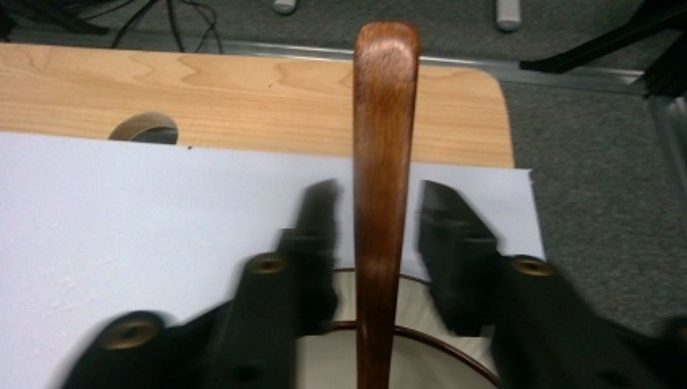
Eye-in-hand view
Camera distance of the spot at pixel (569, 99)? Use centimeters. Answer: 103.2 cm
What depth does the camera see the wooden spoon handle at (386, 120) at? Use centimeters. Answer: 6.2 cm
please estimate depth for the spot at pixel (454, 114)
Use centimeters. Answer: 24.8 cm
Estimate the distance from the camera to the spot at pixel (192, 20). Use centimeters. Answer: 124.1 cm
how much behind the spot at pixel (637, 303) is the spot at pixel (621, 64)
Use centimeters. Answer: 28.8 cm
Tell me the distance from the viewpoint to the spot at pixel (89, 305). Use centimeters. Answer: 17.4 cm
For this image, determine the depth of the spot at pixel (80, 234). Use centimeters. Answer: 19.2 cm
